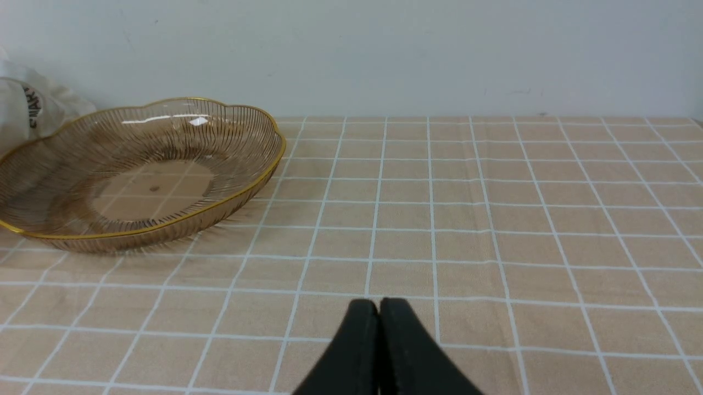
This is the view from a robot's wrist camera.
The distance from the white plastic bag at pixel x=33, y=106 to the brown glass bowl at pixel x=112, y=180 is 4.6 inches.
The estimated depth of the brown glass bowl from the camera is 18.8 inches.
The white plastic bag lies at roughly 19.6 inches from the camera.
